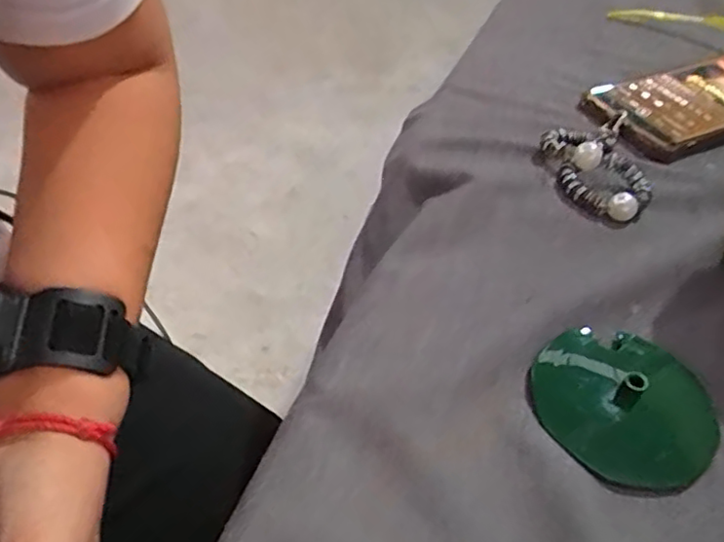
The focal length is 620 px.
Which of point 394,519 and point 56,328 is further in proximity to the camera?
point 56,328

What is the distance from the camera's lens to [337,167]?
57.90 inches

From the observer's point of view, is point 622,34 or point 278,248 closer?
point 622,34

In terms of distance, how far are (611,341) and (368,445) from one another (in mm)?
130

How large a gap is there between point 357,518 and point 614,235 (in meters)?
0.21

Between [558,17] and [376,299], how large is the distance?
15.81 inches

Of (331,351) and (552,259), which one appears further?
(552,259)

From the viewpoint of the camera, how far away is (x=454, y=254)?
309 millimetres

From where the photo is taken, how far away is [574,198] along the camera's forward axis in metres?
0.35

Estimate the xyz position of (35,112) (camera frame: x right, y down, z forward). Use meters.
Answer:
(-0.163, -0.079, 0.315)

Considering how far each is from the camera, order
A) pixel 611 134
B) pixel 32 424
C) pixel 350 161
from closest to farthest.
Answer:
pixel 32 424 → pixel 611 134 → pixel 350 161

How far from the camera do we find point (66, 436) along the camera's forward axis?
25.1 cm

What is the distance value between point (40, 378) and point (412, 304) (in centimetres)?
16.4

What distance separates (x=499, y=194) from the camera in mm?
347

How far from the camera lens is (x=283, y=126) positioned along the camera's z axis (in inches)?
61.30

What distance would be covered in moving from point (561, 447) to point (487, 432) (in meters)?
0.03

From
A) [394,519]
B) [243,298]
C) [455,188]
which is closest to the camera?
[394,519]

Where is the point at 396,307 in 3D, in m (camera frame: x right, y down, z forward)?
(0.016, 0.017, 0.284)

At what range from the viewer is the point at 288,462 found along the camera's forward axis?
0.23m

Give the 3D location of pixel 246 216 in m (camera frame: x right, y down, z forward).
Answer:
(-0.250, -0.117, 1.346)

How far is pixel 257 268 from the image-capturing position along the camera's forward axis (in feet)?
4.14

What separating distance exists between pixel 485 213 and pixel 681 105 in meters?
0.19

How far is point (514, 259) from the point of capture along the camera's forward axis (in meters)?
0.31
